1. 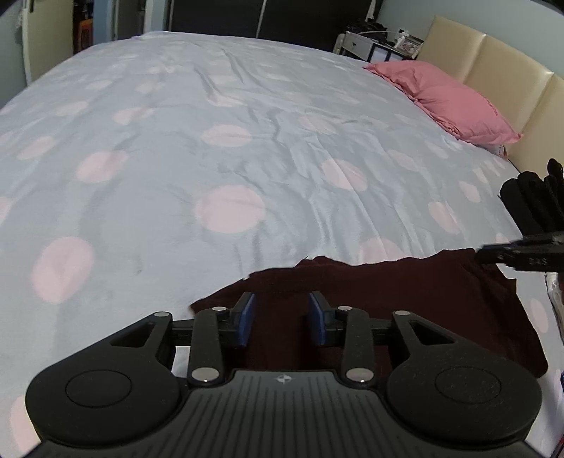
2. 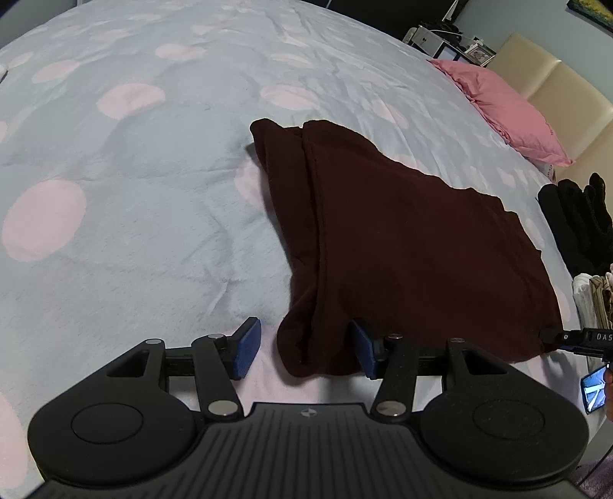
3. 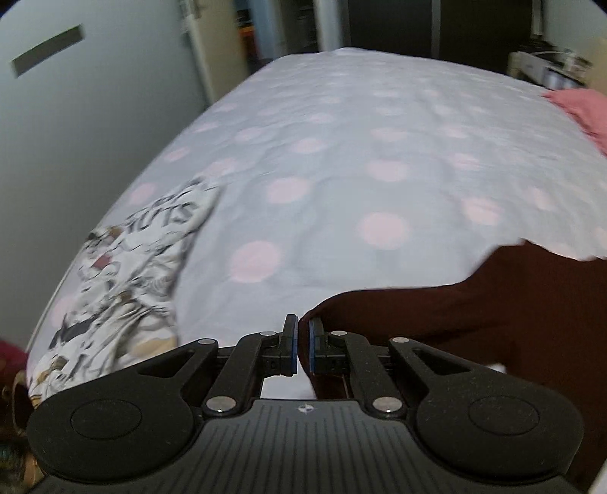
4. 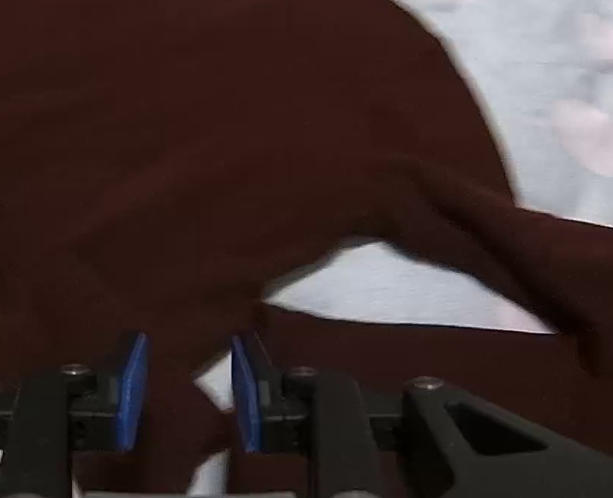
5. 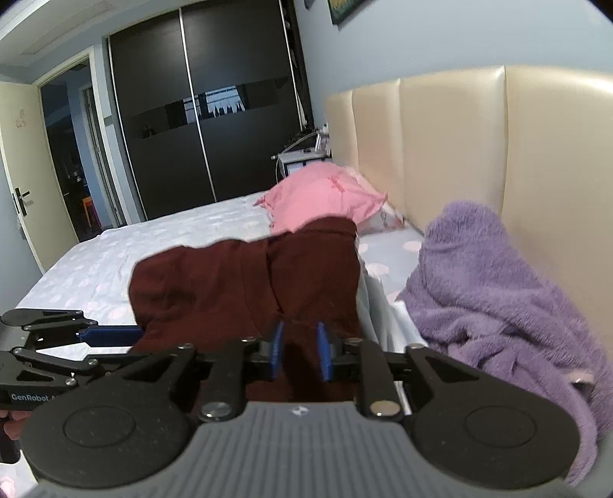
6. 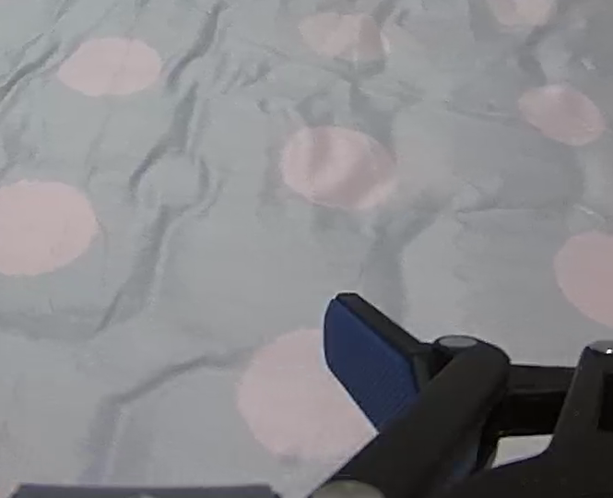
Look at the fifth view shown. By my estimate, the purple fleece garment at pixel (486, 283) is 41.1 centimetres from the camera.
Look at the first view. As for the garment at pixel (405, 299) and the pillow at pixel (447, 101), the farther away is the pillow.
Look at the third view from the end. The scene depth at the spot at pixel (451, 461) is 7.2 centimetres.
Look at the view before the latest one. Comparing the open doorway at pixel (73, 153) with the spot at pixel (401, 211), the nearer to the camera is the spot at pixel (401, 211).
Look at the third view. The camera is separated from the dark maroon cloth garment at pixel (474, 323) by 27.8 centimetres.
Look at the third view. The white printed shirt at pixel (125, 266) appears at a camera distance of 35.6 centimetres.
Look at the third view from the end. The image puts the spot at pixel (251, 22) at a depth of 31.1 centimetres.
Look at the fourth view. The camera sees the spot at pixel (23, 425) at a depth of 7.3 centimetres.
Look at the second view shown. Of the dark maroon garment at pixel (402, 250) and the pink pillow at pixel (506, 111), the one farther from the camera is the pink pillow.
